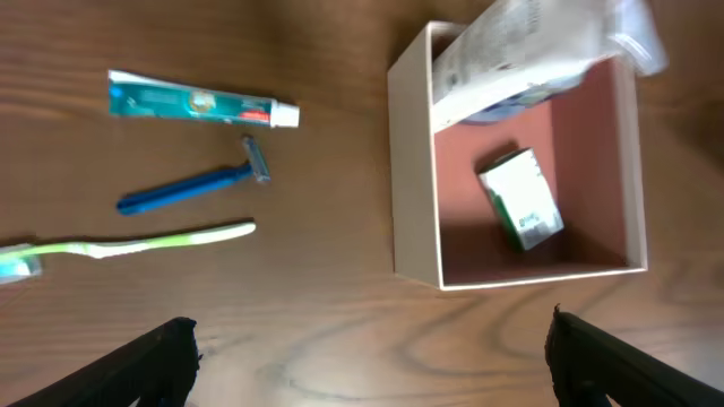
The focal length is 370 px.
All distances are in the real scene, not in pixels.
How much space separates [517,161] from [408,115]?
4.89 inches

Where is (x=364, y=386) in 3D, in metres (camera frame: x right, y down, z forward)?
(0.000, 0.162, 0.325)

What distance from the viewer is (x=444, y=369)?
0.35m

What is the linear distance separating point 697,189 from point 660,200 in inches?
2.59

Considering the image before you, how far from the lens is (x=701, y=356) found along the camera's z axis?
0.44 meters

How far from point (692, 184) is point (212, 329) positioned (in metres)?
0.57

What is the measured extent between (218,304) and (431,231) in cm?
18.1

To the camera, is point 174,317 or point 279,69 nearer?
point 174,317

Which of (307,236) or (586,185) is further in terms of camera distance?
(586,185)

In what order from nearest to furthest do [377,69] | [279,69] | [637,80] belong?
[279,69] → [377,69] → [637,80]

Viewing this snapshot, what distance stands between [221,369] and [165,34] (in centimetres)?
27.6

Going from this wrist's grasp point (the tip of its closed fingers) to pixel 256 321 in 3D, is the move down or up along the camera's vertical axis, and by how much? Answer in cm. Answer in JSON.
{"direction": "down", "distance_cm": 6.4}

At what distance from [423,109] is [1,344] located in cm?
34.3

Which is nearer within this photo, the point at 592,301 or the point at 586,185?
the point at 586,185

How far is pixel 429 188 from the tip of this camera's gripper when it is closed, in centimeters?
17.7

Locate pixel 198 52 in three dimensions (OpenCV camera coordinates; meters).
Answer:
(-0.139, -0.126, 0.304)

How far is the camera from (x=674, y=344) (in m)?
0.43

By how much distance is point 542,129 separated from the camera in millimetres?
390

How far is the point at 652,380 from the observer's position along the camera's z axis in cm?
6.3

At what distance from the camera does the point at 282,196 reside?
316 millimetres

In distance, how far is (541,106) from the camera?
39.1 cm

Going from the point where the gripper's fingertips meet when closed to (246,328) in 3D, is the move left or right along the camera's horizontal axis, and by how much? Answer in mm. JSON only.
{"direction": "left", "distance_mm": 97}

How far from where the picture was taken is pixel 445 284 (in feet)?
0.85

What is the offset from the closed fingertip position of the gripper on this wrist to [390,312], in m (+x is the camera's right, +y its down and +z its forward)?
(0.025, 0.065, 0.240)

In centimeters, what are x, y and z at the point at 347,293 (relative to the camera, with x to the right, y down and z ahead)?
(-1.5, 7.9, 32.6)

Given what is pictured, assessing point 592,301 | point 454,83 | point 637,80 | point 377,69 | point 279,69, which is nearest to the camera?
point 454,83

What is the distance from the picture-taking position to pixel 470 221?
0.36 m
